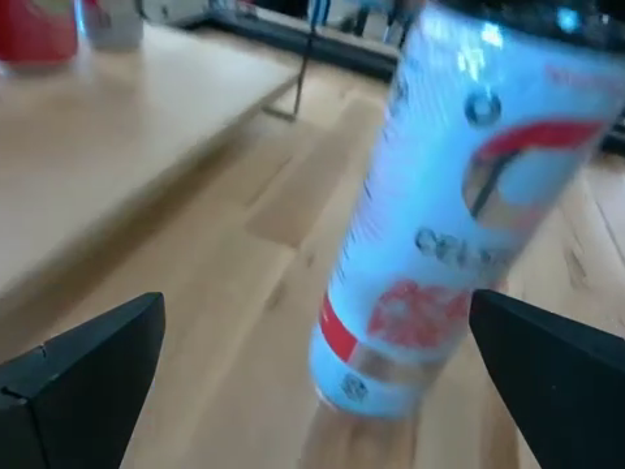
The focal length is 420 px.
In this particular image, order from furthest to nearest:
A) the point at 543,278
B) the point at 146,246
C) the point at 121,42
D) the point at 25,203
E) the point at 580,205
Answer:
the point at 580,205
the point at 121,42
the point at 543,278
the point at 146,246
the point at 25,203

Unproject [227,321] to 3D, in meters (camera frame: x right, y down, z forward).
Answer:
(-0.043, 0.044, 0.210)

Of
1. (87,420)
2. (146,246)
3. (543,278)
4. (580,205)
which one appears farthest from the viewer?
(580,205)

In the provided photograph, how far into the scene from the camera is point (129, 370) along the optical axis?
85mm

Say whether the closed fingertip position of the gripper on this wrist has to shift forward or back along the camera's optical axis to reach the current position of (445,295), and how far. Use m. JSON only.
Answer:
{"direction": "forward", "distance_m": 0.026}

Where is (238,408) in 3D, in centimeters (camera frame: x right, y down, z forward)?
(-3.1, 7.4, 17.6)

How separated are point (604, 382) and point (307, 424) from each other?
13.1cm

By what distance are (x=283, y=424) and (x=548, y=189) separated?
13.3 centimetres

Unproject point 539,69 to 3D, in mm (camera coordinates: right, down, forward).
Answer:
(50, -36, 96)

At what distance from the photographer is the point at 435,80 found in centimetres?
10.8

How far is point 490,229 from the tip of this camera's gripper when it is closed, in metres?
0.053

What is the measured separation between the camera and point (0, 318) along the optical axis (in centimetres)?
14.3

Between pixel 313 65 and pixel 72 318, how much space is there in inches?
18.49

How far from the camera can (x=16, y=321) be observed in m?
0.181

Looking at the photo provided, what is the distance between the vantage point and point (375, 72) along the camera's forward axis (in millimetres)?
567

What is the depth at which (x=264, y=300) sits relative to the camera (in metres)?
0.227

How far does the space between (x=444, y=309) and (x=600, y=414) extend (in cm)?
6.8

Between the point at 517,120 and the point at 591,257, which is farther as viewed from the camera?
the point at 591,257

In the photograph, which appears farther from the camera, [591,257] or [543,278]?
[591,257]

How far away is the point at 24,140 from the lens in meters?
0.212

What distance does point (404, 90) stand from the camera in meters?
0.118

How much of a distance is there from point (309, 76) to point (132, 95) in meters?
0.294

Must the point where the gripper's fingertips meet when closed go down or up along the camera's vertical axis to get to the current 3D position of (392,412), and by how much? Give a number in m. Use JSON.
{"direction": "down", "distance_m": 0.054}

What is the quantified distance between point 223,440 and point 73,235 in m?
0.105

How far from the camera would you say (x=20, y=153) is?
0.203 metres

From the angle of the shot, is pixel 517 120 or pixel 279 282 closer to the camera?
pixel 517 120

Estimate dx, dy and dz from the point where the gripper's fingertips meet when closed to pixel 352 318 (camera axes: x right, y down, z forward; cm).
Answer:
(1.2, 1.1, 4.6)
